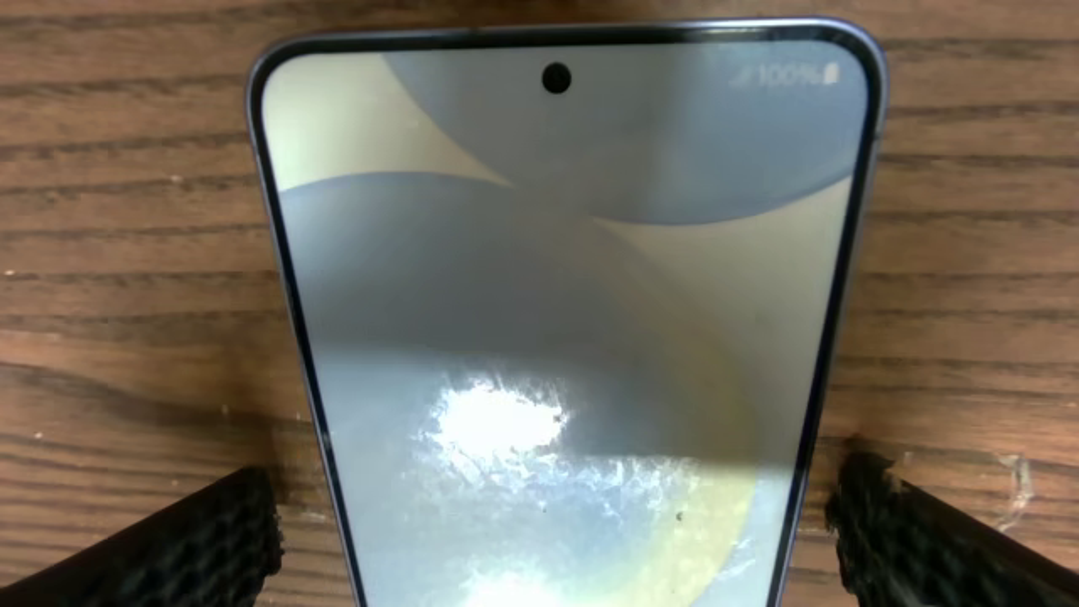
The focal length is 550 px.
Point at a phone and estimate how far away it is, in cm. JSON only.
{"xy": [567, 194], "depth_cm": 7.7}
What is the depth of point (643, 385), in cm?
8.9
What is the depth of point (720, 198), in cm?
7.7
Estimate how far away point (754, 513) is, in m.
0.098
